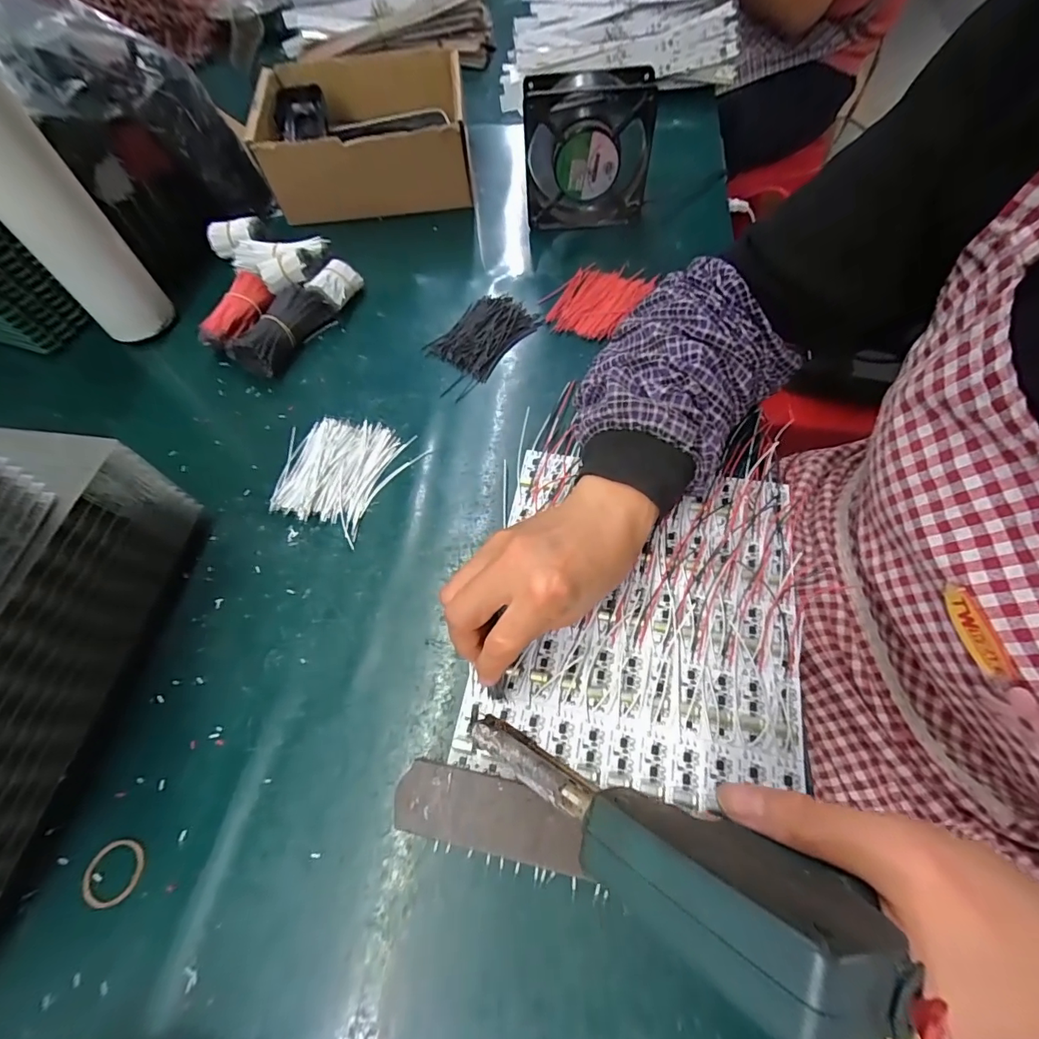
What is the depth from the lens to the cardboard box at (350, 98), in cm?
54.7
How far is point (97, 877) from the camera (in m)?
0.253
